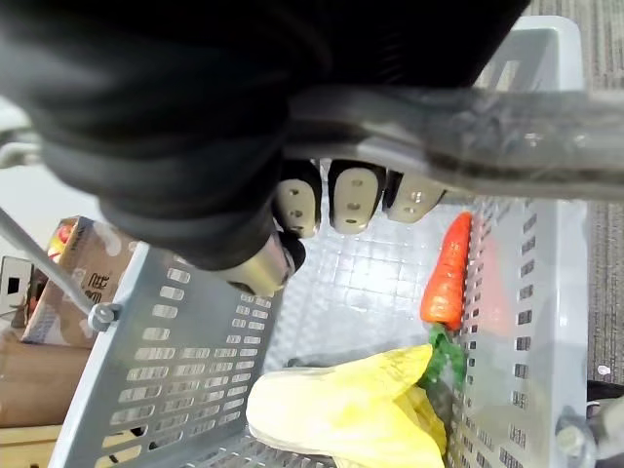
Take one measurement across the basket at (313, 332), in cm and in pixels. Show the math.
True size: about 26.3 cm
Endpoints: (102, 332), (586, 332)
Size in the image = 586 - 102 = 484 px
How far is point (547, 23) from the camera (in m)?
0.163
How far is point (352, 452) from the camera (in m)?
0.241
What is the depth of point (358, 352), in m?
0.340
